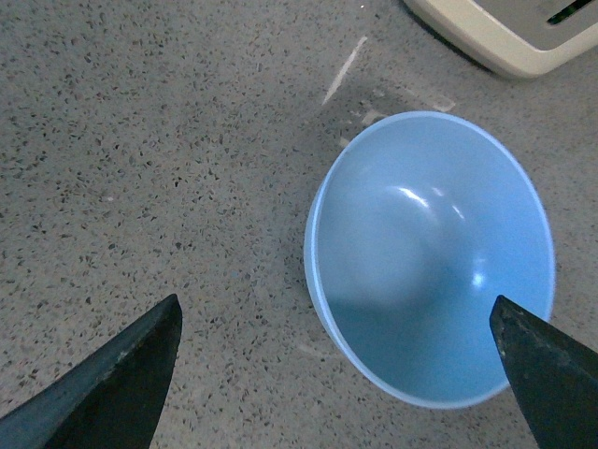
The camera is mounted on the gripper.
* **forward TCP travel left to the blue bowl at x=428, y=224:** 12.0 cm.
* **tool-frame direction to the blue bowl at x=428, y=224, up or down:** Down.
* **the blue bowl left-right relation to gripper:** Right.
